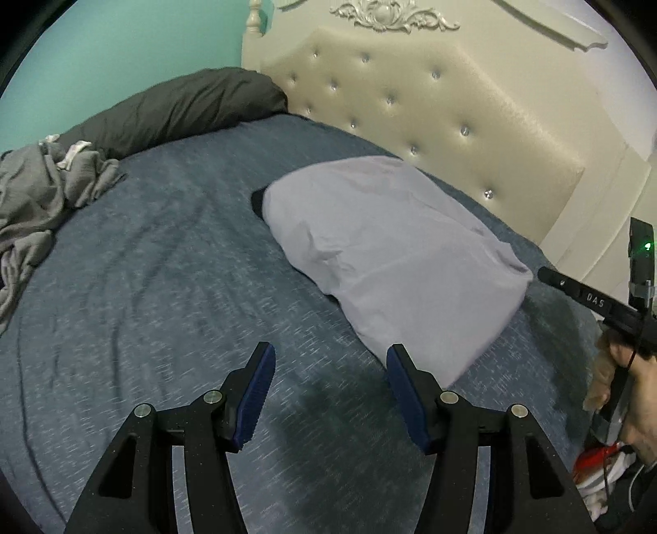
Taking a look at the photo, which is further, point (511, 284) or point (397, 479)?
point (511, 284)

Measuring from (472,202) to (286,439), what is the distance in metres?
0.507

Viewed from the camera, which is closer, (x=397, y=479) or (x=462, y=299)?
(x=397, y=479)

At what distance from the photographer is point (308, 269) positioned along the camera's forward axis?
27.3 centimetres

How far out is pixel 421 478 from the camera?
0.499 feet

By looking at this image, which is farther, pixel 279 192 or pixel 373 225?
pixel 279 192

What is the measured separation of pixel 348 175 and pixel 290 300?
186 millimetres

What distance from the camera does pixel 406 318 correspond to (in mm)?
214

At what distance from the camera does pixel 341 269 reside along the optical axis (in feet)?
0.801

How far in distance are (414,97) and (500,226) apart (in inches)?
12.94

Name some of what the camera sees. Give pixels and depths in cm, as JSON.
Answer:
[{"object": "pale lilac cotton garment", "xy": [390, 255], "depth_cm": 25.1}, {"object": "blue woven bedspread", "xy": [164, 288], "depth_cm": 26.6}, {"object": "cream tufted headboard", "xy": [452, 115], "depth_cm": 39.0}]

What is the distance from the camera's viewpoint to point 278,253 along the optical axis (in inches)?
12.66

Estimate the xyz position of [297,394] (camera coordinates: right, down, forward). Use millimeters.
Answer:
(-29, 106, 206)

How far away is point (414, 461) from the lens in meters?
0.164

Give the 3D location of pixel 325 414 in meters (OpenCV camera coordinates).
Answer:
(-0.004, 0.120, 0.196)

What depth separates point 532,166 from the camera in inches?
12.47

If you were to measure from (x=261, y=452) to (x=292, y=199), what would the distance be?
0.281 m

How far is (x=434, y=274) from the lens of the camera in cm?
24.0
